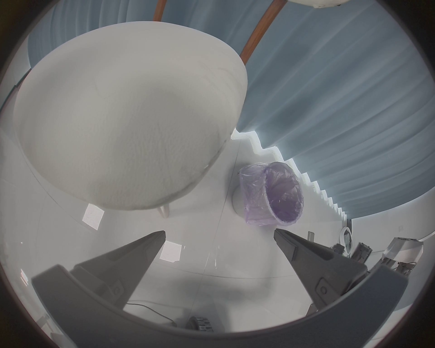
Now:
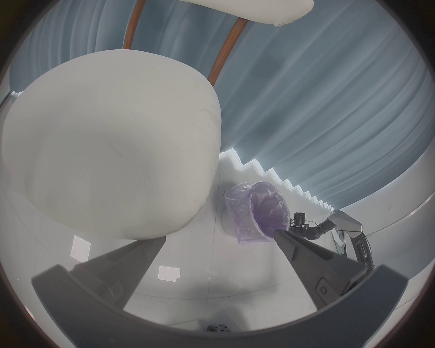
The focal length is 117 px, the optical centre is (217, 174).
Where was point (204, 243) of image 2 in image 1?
[211, 218]
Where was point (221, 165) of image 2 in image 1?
[240, 145]
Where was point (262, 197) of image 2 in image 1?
[278, 176]
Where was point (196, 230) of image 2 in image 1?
[205, 204]
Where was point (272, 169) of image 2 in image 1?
[291, 159]
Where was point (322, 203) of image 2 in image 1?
[336, 207]
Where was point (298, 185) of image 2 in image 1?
[316, 182]
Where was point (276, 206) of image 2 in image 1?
[290, 190]
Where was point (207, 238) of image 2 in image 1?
[215, 213]
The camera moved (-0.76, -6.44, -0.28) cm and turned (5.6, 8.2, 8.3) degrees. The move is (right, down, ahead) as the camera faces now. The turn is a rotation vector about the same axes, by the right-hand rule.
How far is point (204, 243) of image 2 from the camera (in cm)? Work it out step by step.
In image 1: (211, 218)
Lens distortion: too large to triangulate
Depth ≈ 51.0 cm
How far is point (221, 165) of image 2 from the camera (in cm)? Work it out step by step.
In image 1: (240, 145)
Lens distortion: small
Corrected for the turn = (240, 145) rotated by (-5.6, -8.2, -8.3) degrees = (219, 156)
Shift in y = 156 − 165 = -9 px, too small to triangulate
Depth ≈ 75.5 cm
